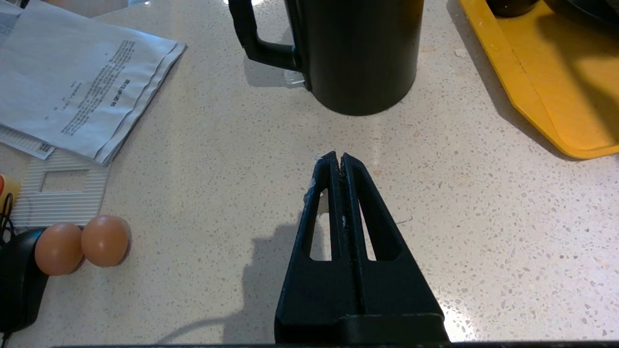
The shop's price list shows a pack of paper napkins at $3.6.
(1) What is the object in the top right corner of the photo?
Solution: A yellow tray
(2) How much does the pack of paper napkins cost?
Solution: The pack of paper napkins costs $3.6.
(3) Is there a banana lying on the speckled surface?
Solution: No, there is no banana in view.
(4) How far is the tall black kettle seen at 358,53 from the spot at 257,127? Reply in plain English.
Solution: Around 15.9 cm.
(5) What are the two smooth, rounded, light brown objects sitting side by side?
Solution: They look like two brown eggs.
(6) Any idea how far the spot at 111,242 is from the spot at 562,59? Reply in plain English.
Solution: Looks like 54.2 cm.
